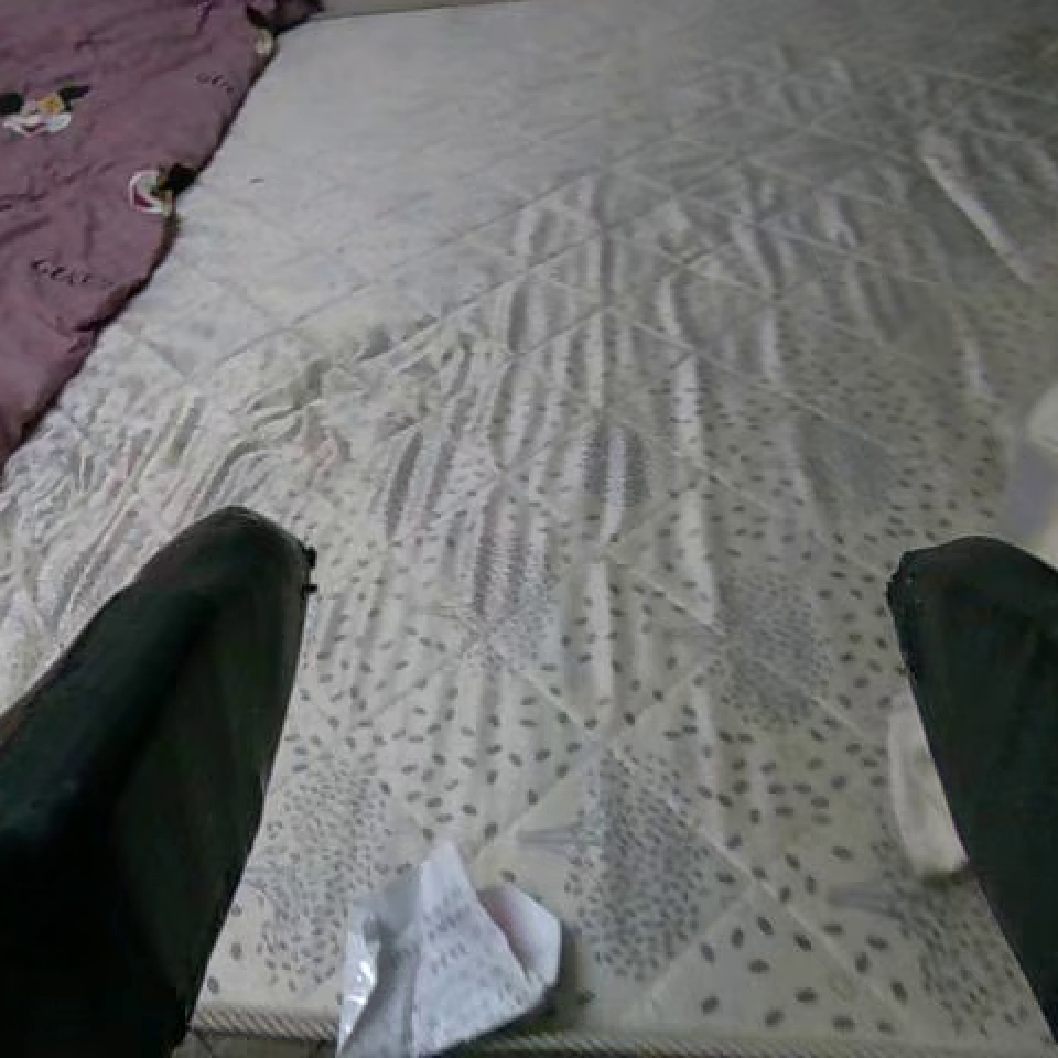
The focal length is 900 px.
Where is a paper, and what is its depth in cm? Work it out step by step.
Pixel: (452, 962)
Endpoints: (344, 948), (560, 948)
Size in the image = 560 - 344 = 216 px
Physical size ≈ 9.3 cm
Depth = focal length · physical size / size in the image = 900 · 9.3 / 216 = 38.8 cm
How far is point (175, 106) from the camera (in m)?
1.074
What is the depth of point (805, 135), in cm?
89.4
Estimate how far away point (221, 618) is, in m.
0.076
